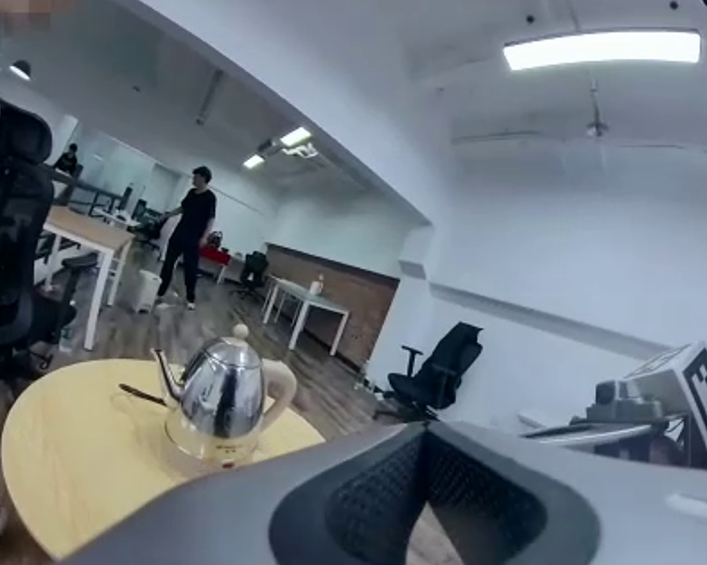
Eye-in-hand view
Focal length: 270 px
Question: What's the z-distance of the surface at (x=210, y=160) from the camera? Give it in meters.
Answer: Around 6.057 m.

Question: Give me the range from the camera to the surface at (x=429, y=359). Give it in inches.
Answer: Around 99.4 in.

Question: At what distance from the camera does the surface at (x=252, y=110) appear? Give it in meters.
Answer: Around 4.538 m.

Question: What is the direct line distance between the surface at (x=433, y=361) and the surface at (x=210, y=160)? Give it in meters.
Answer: Around 6.546 m.

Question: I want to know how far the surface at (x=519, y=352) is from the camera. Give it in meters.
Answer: Around 2.127 m.

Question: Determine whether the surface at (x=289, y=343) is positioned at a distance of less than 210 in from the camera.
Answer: Yes.

